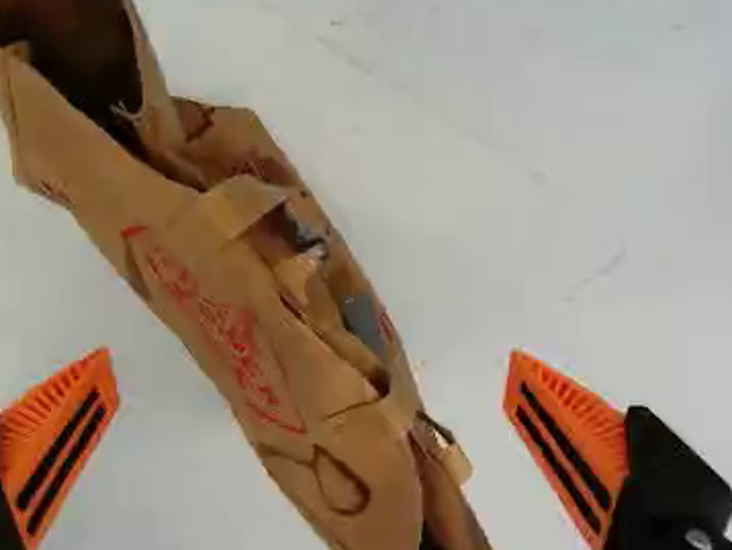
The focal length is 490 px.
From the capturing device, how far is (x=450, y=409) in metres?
0.591

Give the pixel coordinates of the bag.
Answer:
(234, 307)

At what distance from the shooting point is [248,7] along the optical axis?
16.90 inches

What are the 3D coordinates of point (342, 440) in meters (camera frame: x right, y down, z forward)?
(-0.013, 0.087, 0.259)

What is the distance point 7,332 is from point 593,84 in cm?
64.8

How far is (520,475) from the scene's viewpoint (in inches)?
25.10

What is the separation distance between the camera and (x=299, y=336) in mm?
207

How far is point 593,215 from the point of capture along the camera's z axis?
1.840ft

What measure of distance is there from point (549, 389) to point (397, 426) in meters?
0.085

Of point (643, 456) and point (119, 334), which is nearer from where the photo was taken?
point (643, 456)

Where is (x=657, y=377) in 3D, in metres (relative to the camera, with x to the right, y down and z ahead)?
(0.351, 0.124, 0.638)

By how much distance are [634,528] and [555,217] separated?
470 mm

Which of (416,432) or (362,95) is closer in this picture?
(416,432)

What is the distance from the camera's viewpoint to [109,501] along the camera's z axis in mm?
529

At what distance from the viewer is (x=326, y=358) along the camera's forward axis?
0.691 feet

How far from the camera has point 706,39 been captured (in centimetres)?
53.2

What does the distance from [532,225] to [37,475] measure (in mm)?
513

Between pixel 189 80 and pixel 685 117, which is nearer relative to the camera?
pixel 189 80
